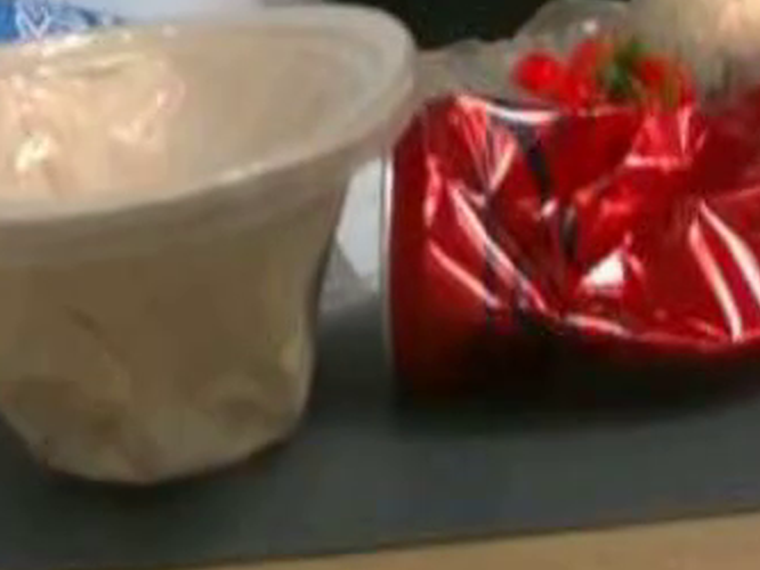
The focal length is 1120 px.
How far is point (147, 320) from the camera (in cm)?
21.4
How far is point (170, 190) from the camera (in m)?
0.19
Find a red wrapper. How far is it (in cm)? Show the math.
Position in the image: (644, 238)
Edges: (641, 110), (664, 364)
Apparent size = √((664 - 641)² + (364 - 110)²) = 255 px
True size ≈ 6.5 cm
Distance from the camera = focal length × true size / apparent size = 1120 × 6.5 / 255 = 28.5 cm
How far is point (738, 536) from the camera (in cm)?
21.6
